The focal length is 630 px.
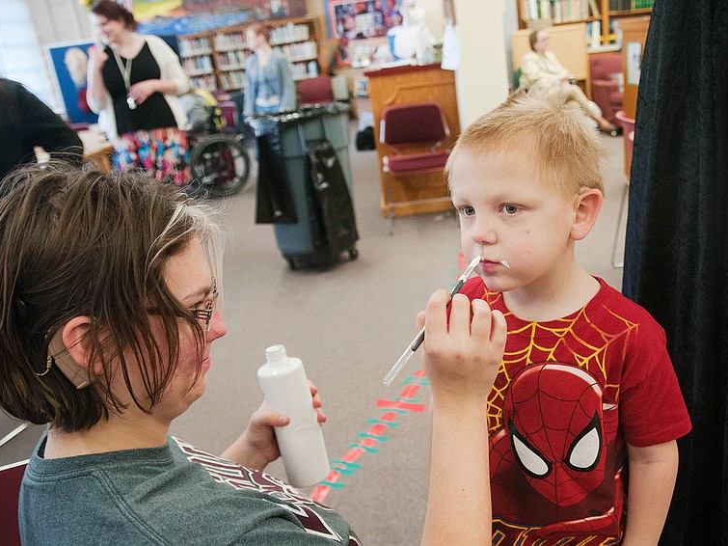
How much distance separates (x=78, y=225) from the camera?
0.69 metres

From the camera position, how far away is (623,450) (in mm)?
967

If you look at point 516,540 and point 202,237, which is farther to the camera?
point 516,540

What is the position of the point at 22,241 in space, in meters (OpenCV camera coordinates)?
(-0.37, -0.03, 0.68)

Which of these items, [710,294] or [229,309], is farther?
[229,309]

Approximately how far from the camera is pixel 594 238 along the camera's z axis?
13.2 ft

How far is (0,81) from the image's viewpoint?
2.05 m

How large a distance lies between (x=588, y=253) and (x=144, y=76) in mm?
2837

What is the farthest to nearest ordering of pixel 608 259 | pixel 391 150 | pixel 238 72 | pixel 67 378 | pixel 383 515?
pixel 238 72 → pixel 391 150 → pixel 608 259 → pixel 383 515 → pixel 67 378

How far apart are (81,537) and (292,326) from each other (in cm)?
276

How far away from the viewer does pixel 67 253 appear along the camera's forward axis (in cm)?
68

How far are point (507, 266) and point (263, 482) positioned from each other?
0.49m

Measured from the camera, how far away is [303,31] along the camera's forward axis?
11.5m

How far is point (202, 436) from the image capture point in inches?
97.9

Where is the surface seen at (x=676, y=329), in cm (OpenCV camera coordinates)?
(54, 10, 109)

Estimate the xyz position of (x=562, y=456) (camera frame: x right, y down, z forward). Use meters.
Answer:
(0.30, 0.27, 0.94)

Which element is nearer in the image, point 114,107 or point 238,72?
point 114,107

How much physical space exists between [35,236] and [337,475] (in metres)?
1.64

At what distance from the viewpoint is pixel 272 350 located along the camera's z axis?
3.72 feet

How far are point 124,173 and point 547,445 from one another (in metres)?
0.72

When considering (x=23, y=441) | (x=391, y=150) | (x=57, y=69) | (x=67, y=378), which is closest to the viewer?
(x=67, y=378)

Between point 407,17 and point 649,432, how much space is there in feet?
18.3

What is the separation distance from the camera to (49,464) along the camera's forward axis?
2.31 feet
